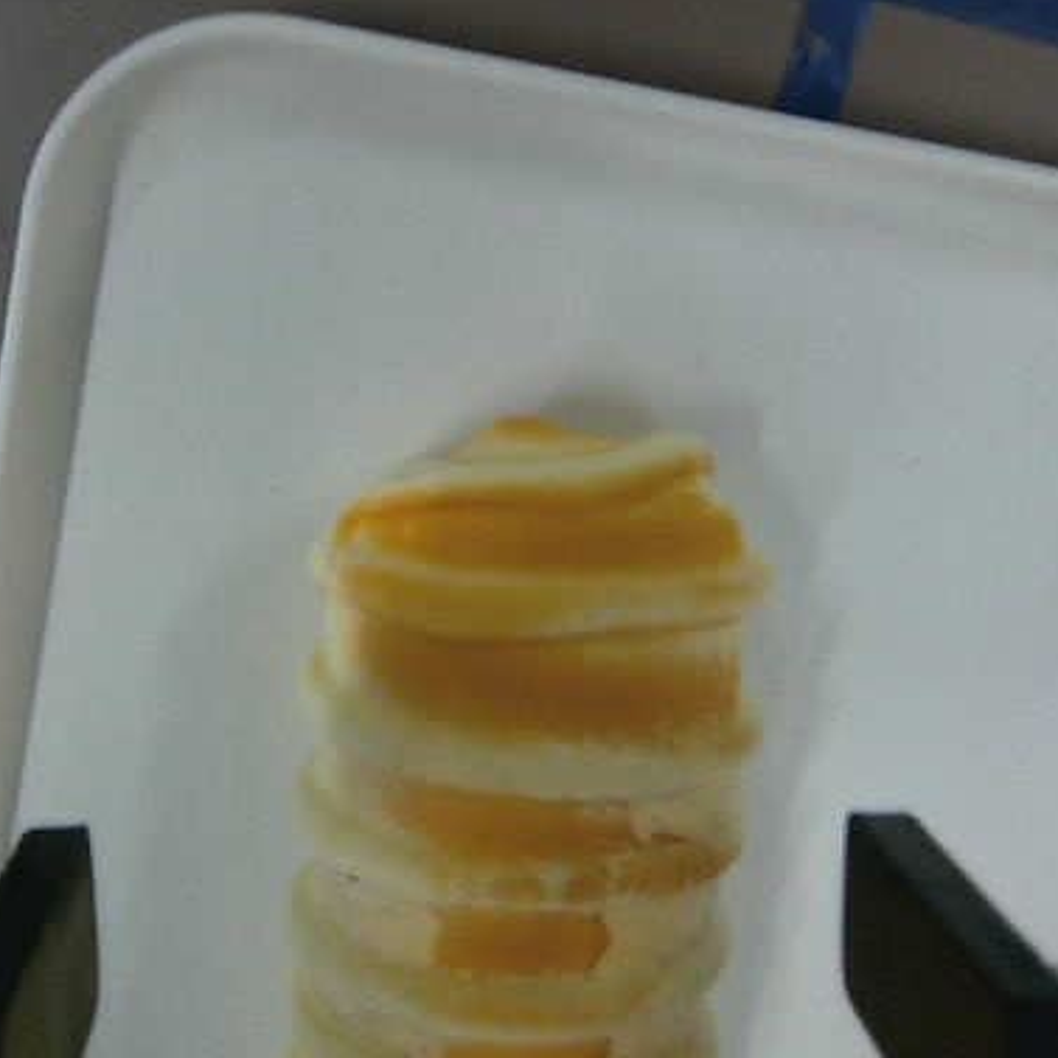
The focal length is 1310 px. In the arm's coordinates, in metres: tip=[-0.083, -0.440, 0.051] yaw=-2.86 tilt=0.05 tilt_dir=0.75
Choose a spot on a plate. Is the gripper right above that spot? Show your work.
Plate: pixel (966, 371)
Where the gripper would land: (459, 817)
Offset right in the image ≈ 0.080 m
Offset up in the image ≈ 0.052 m
Image right, in the arm's axes = (cos(yaw), sin(yaw)) = (cos(-2.86), sin(-2.86)) = (-0.961, -0.278)
Image up, in the arm's axes = (-sin(yaw), cos(yaw)) = (0.278, -0.961)
Move = offset right × image right + offset up × image up = 0.080 × (-0.961, -0.278) + 0.052 × (0.278, -0.961) = (-0.062, -0.072) m
Goal = tip + move = (-0.083, -0.440) + (-0.062, -0.072) = (-0.145, -0.512) m
Distance to move = √((-0.062)² + (-0.072)²) = 0.095 m
Lined up (within 0.02 m)? 0.095 ≥ 0.02, so no
